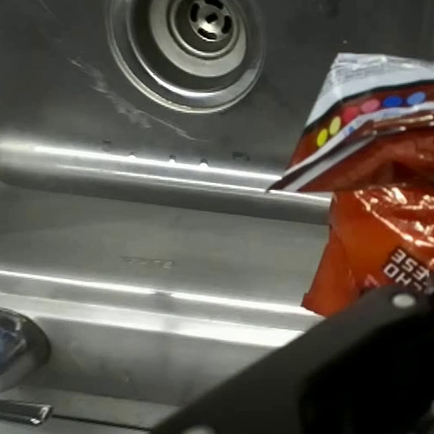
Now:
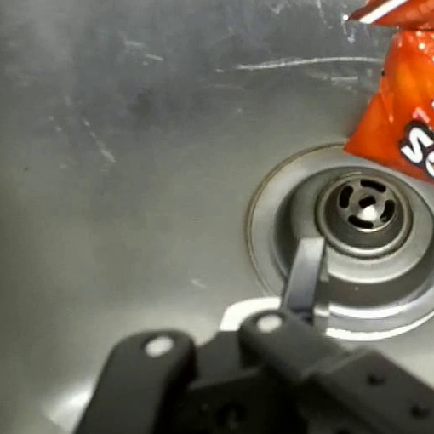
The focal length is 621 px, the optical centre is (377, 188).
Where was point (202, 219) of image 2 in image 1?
[76, 10]
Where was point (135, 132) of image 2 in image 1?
out of view
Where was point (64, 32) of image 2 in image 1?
out of view
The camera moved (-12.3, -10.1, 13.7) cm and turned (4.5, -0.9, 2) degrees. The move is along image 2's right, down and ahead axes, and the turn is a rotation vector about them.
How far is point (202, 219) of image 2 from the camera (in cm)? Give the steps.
In image 1: (76, 10)
Lens distortion: small
Corrected for the turn = (76, 10) rotated by (-4.5, 0.9, -2) degrees = (88, 73)
Parallax in y = 73 - 219 = -146 px
Pixels from centre = 73 - 188 = -115 px
Depth = (focal length · move down - pixels from centre · move ahead) / parallax = (621 · (-10.1) - (-115) · 13.7) / (-146) = (-6272.1 - (-1575.5)) / (-146) = -4696.6 / (-146) = 32.2 cm
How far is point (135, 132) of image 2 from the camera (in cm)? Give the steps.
In image 1: out of view, so can't triangulate
Depth ≈ 30.3 cm
